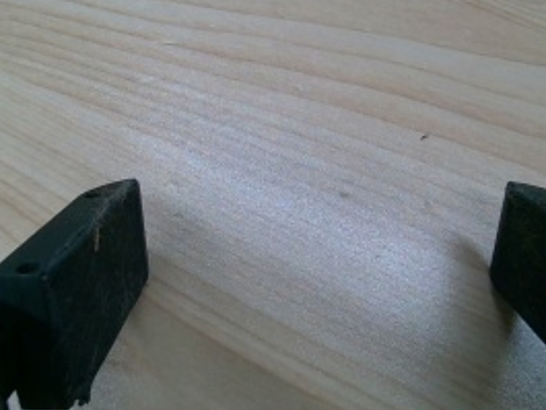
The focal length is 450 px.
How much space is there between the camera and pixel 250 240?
108 mm

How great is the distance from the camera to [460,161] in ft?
0.38

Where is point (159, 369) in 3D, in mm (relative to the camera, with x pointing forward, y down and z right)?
(96, 35, -24)

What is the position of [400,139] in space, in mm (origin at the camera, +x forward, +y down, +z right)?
(119, -18, 34)

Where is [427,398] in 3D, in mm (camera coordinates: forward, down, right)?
(93, 40, 32)

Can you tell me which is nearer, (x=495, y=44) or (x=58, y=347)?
(x=58, y=347)

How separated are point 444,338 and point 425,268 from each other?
0.052 ft

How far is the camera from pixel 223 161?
11.7 cm

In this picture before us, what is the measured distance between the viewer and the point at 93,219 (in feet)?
0.24

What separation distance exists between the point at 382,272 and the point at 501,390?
0.03 metres

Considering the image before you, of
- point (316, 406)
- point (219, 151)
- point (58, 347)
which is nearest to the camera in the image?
point (58, 347)

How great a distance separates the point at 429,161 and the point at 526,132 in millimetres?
29

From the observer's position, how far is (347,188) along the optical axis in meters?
0.11

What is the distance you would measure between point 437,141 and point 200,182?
64 mm

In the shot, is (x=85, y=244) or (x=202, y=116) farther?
(x=202, y=116)

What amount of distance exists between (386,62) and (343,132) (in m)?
0.03

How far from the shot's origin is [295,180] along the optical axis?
11.4 centimetres

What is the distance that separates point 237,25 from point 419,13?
57mm

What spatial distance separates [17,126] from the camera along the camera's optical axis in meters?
0.12

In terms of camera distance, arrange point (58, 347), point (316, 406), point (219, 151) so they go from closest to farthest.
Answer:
point (58, 347) → point (316, 406) → point (219, 151)

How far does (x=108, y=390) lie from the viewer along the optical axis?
0.09m

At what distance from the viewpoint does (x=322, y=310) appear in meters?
0.10

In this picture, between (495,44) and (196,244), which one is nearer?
(196,244)
